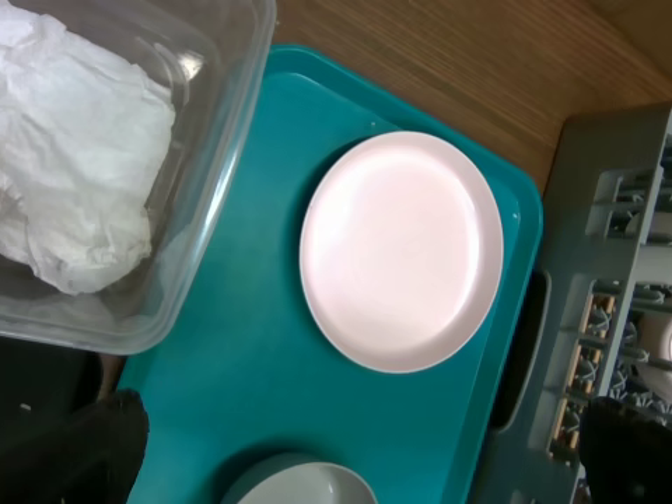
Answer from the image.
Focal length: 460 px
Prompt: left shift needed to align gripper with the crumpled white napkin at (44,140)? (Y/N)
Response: Y

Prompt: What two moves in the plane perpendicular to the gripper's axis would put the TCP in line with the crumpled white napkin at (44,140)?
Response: 6.5 in to the left, 0.9 in up

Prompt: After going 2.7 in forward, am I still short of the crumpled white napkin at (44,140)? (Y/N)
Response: Y

